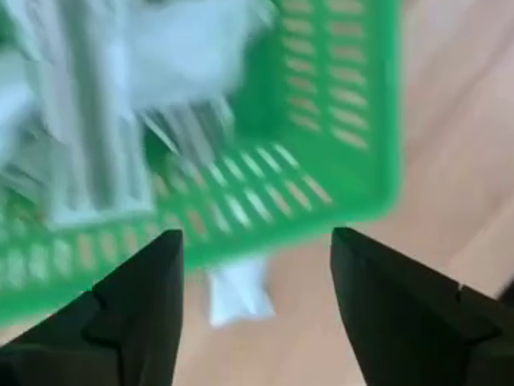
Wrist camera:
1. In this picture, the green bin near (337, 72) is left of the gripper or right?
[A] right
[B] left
A
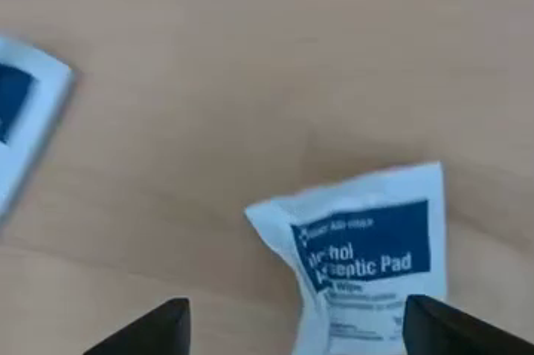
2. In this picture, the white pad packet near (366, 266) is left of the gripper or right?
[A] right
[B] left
A
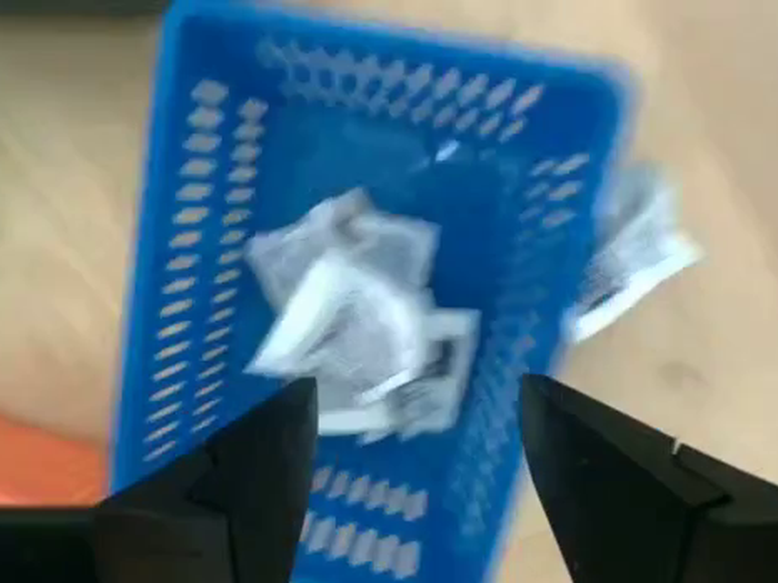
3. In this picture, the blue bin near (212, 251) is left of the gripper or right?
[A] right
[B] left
B
